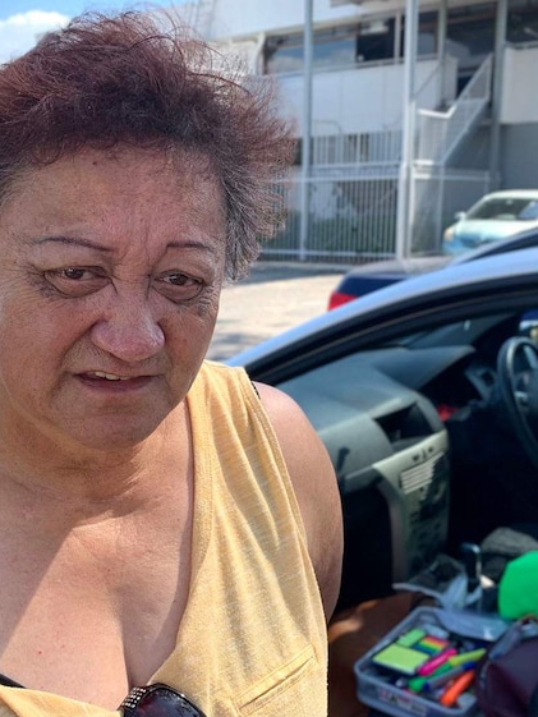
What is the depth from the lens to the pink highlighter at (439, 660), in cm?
250.3
